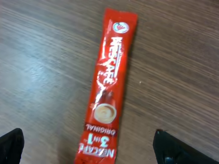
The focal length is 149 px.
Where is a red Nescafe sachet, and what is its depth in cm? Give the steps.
Location: (108, 91)
Endpoints: (92, 86), (123, 92)
Size in pixels = sqrt((123 - 92)^2 + (92 - 86)^2) = 32 px
Actual size ≈ 2.9 cm
Distance from the camera = focal length * actual size / size in pixels = 149 * 2.9 / 32 = 13.5 cm
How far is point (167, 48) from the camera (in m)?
0.150
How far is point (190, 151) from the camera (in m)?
0.064
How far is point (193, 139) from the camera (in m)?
0.128
